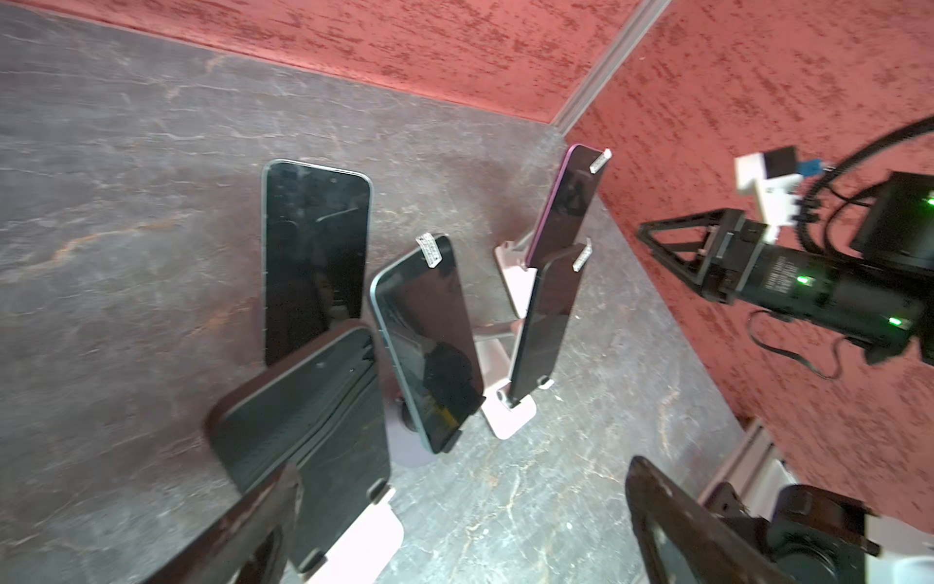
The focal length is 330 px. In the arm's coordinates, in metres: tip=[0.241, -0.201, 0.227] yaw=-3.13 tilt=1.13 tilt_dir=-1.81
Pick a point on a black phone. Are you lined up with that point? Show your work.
Black phone: pixel (556, 286)
Spot straight below the gripper: (348, 509)
Offset right in the picture ≈ 0.130 m
Offset up in the picture ≈ 0.149 m
Picture right, in the arm's axes = (cos(yaw), sin(yaw)) = (cos(-3.13), sin(-3.13)) = (-1.000, -0.012)
Picture up, in the arm's axes = (-sin(yaw), cos(yaw)) = (0.012, -1.000)
Move = offset right * picture right + offset up * picture up = 0.130 * (-1.000, -0.012) + 0.149 * (0.012, -1.000) = (-0.128, -0.151) m
Goal = tip + move = (0.241, -0.201) + (-0.128, -0.151) = (0.113, -0.352) m
Length of the move = sqrt((-0.128)^2 + (-0.151)^2) = 0.198 m
Lined up (within 0.02 m)? 0.198 >= 0.02, so no
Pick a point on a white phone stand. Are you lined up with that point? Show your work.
White phone stand: pixel (497, 370)
Spot straight below the gripper: (348, 509)
Offset right in the picture ≈ 0.161 m
Offset up in the picture ≈ 0.135 m
Picture right, in the arm's axes = (cos(yaw), sin(yaw)) = (cos(-3.13), sin(-3.13)) = (-1.000, -0.012)
Picture up, in the arm's axes = (-sin(yaw), cos(yaw)) = (0.012, -1.000)
Move = offset right * picture right + offset up * picture up = 0.161 * (-1.000, -0.012) + 0.135 * (0.012, -1.000) = (-0.159, -0.137) m
Goal = tip + move = (0.241, -0.201) + (-0.159, -0.137) = (0.082, -0.338) m
Length of the move = sqrt((-0.159)^2 + (-0.137)^2) = 0.210 m
Lined up (within 0.02 m)? 0.210 >= 0.02, so no
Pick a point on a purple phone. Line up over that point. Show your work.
Purple phone: pixel (575, 183)
Spot straight below the gripper: (348, 509)
Offset right in the picture ≈ 0.193 m
Offset up in the picture ≈ 0.307 m
Picture right, in the arm's axes = (cos(yaw), sin(yaw)) = (cos(-3.13), sin(-3.13)) = (-1.000, -0.012)
Picture up, in the arm's axes = (-sin(yaw), cos(yaw)) = (0.012, -1.000)
Move = offset right * picture right + offset up * picture up = 0.193 * (-1.000, -0.012) + 0.307 * (0.012, -1.000) = (-0.189, -0.309) m
Goal = tip + move = (0.241, -0.201) + (-0.189, -0.309) = (0.052, -0.510) m
Length of the move = sqrt((-0.189)^2 + (-0.309)^2) = 0.362 m
Already lined up (within 0.02 m)? 0.362 >= 0.02, so no
